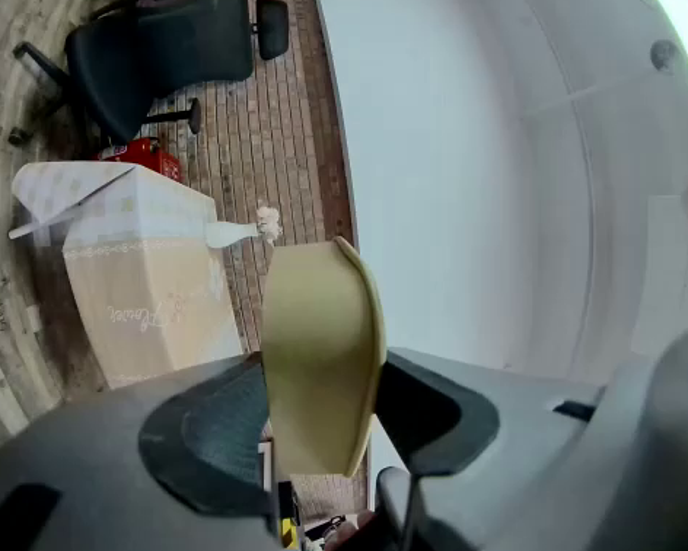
Estimate the distance between the camera and the container at (317, 356). (in cm) -> 9.8 centimeters.
So how far away from us is point (271, 102) in this picture (cm)? -> 98.3 centimeters.
Please give distance of the container at (317, 356) from point (155, 206). (in cm) -> 55.8 centimeters.
How far back from the lens is point (432, 197) (cm)? -> 123.1 centimeters.
Need the closer of point (232, 236) and point (419, 75) to the camera. -> Point (232, 236).
Based on this photo, what's the distance between point (271, 102) and point (232, 236) (cm)? -> 87.2 centimeters.
Depth reading at point (296, 182) (cm)? -> 113.1 centimeters.
Camera distance of point (382, 107) (cm)? -> 103.3 centimeters.
